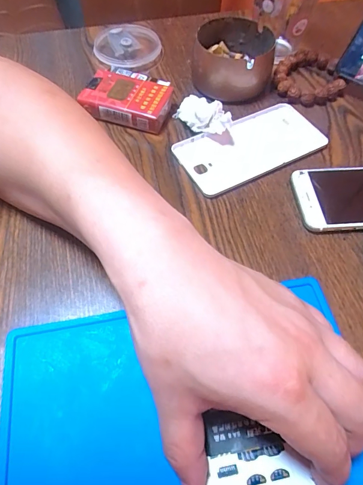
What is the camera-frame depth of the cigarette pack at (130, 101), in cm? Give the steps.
Opposite edges: (81, 90), (169, 112)
Physical size parallel to the image plane ≈ 9.4 cm
Apparent size = √((169 − 81)² + (112 − 90)²) = 91 px
Focal length ≈ 340 px
Distance from the camera = focal length × physical size ÷ apparent size = 340 × 9.4 ÷ 91 = 35.1 cm
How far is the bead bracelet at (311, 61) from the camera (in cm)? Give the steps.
Opposite edges: (272, 82), (346, 82)
Physical size parallel to the image plane ≈ 8.4 cm
Apparent size = 346 − 272 = 74 px
Distance from the camera = focal length × physical size ÷ apparent size = 340 × 8.4 ÷ 74 = 38.6 cm
